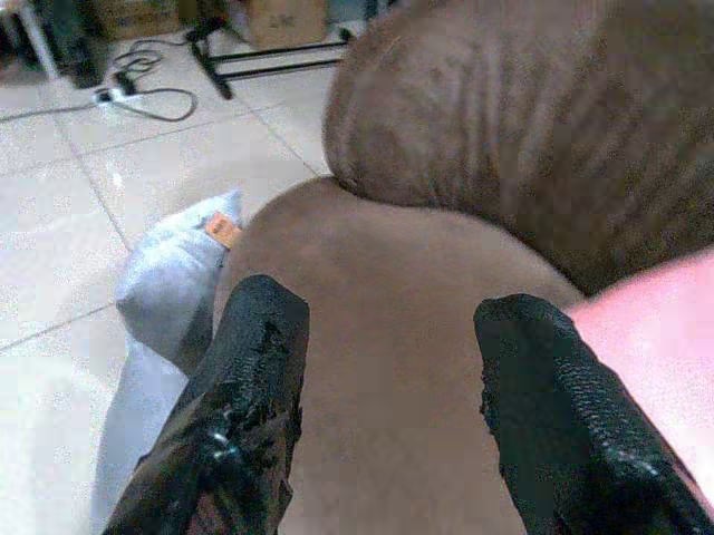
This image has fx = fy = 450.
Say the depth of the surface at (614, 256).

604 mm.

Next, the distance between the surface at (513, 109) and the surface at (614, 256).

243 mm.

how far away is the surface at (45, 454) from the surface at (524, 110)

955 mm.

Please tell me the depth of the surface at (595, 256) as seen from the camera.

629 mm.

